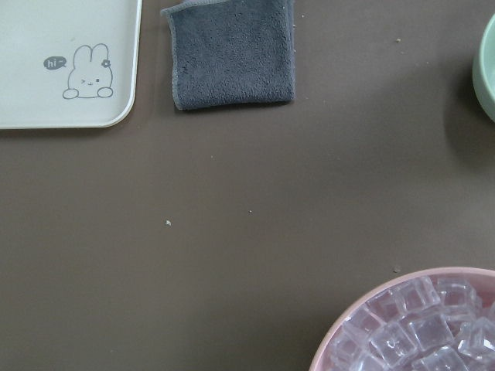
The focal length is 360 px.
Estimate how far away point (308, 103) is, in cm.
35.3
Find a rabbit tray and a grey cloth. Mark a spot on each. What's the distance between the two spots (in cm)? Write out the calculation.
Rabbit tray: at (69, 54), depth ≈ 40.4 cm
Grey cloth: at (233, 45), depth ≈ 36.3 cm
Difference across the image ≈ 18.6 cm
Depth difference = 40.4 - 36.3 = 4.1 cm
Straight-line distance = sqrt(difference across the image^2 + depth difference^2) = sqrt(18.6^2 + 4.1^2) = 19.0 cm
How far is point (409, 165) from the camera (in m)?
0.331
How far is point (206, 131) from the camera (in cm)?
36.6
